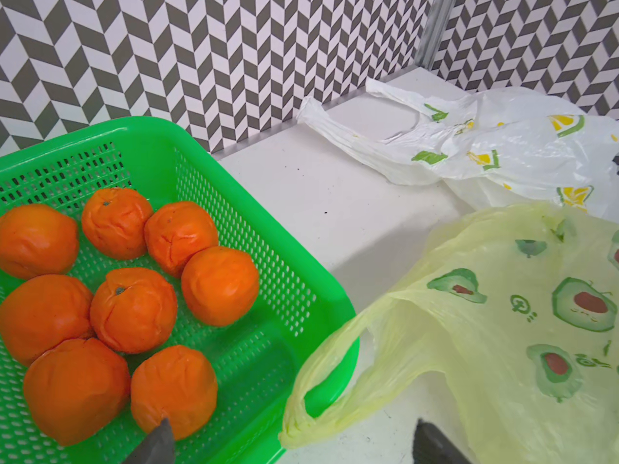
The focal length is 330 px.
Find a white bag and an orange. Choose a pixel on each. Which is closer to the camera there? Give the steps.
White bag: pixel (511, 144), depth ~ 45.7 cm
Orange: pixel (173, 390), depth ~ 25.4 cm
Compare the depths: 25.4 < 45.7
Closer to the camera: orange
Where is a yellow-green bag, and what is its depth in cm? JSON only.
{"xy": [556, 317], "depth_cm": 27.9}
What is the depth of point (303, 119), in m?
0.54
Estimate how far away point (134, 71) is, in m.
0.40
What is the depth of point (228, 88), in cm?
48.8
